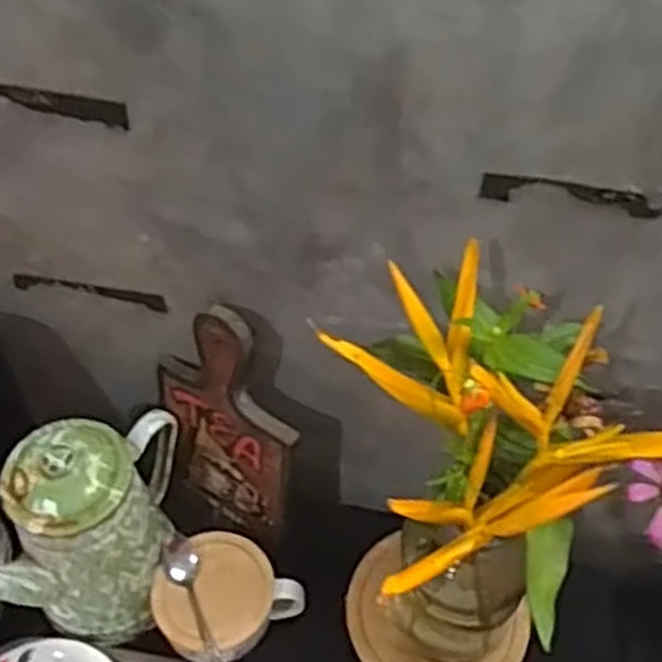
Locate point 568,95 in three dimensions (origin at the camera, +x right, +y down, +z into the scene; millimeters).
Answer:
(126, -124, 454)

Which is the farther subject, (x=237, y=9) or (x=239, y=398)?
(x=239, y=398)

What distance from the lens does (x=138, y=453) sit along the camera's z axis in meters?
0.709

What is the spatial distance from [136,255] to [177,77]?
0.170m

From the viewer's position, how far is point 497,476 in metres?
0.593

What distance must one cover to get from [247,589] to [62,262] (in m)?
0.302

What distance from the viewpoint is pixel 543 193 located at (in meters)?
0.518

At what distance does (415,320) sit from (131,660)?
413mm

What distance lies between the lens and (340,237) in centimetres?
57.7

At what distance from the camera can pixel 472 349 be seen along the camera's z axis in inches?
20.73

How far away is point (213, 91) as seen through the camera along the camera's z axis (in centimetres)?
50.1

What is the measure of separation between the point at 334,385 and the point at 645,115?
0.355m

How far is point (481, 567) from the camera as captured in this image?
2.170 ft

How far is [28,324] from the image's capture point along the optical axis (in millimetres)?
712

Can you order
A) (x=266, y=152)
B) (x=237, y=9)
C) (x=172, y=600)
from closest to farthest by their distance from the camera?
(x=237, y=9) < (x=266, y=152) < (x=172, y=600)

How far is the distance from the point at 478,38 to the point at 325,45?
8.3 cm

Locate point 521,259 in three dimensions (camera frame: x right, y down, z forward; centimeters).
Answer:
(12.4, -4.7, 56.4)

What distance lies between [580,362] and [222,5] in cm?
27.4

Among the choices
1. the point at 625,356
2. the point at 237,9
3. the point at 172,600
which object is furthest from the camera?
the point at 172,600

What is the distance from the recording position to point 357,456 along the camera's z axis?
77.9 cm

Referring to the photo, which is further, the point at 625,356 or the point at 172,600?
the point at 172,600

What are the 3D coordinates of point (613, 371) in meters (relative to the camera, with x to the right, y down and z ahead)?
(0.206, 0.030, 0.630)

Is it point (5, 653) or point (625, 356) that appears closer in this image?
point (625, 356)
